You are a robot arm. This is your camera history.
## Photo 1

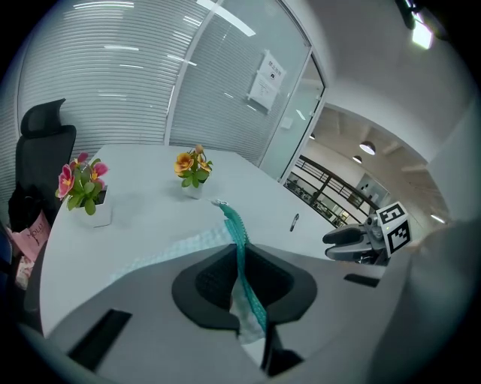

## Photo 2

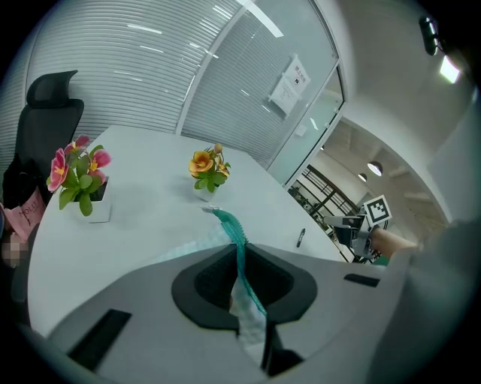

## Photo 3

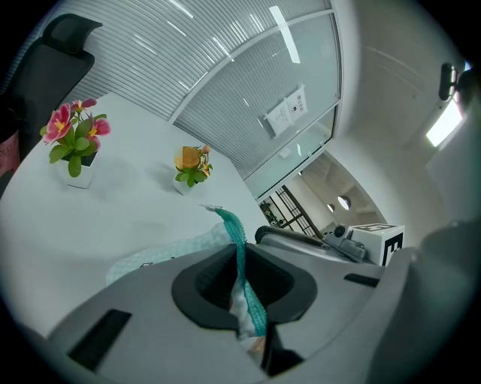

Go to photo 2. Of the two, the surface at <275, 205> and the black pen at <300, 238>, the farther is the surface at <275, 205>.
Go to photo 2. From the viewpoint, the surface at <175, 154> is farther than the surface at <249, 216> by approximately 0.07 m.
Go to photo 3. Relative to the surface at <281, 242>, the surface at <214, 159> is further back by 0.64 m.
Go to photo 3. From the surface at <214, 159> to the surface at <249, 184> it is 1.34 m.
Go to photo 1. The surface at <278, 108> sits 1.05 m from the camera.
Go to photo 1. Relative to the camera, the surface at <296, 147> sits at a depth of 1.92 m.
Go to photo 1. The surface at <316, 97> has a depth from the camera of 1.43 m.
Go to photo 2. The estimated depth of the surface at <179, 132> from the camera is 0.61 m.
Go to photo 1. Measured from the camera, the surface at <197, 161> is 0.28 m away.
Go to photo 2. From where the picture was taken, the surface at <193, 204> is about 0.29 m away.
